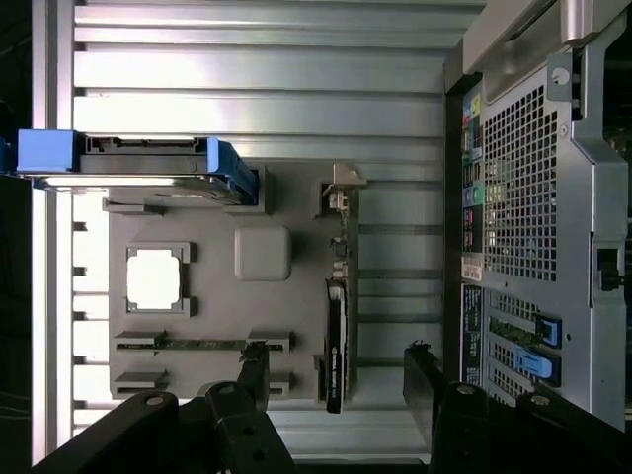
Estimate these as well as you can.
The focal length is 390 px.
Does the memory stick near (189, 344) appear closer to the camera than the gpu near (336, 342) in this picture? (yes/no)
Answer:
no
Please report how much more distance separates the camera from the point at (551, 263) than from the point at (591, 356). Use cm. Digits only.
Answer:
2.9
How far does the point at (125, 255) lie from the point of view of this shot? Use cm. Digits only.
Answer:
33.6
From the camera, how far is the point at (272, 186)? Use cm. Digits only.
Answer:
33.5
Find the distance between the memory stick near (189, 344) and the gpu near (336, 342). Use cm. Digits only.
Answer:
13.6
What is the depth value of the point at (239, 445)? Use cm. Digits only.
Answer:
7.9
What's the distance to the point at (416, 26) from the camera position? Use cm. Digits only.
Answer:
34.4
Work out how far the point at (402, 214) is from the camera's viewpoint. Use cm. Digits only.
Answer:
34.7
